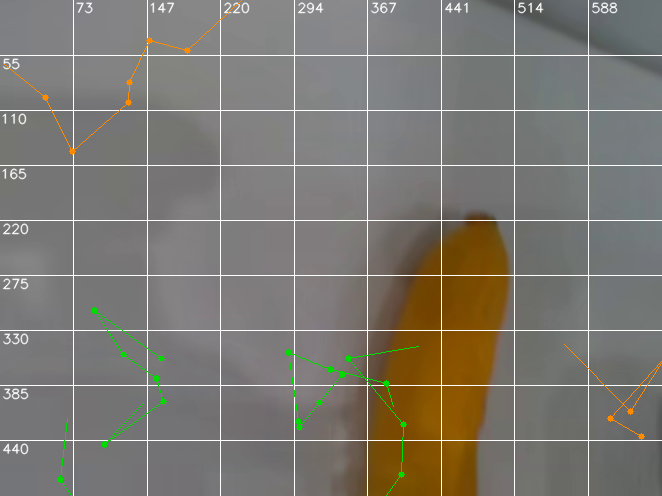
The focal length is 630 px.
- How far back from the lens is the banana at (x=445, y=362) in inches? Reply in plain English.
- About 10.3 inches.
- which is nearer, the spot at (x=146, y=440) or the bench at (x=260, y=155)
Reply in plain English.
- I'd say the spot at (x=146, y=440).
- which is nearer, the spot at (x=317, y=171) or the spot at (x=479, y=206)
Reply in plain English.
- The spot at (x=317, y=171).
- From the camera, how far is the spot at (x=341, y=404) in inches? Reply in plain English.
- Somewhere near 10.6 inches.
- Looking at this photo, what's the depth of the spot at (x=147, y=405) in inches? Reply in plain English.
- About 9.2 inches.
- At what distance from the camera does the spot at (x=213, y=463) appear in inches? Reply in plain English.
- Its depth is about 9.4 inches.
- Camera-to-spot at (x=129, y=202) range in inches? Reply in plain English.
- Depth: 9.5 inches.
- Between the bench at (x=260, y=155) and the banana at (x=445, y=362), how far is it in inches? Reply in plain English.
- I get 4.6 inches.
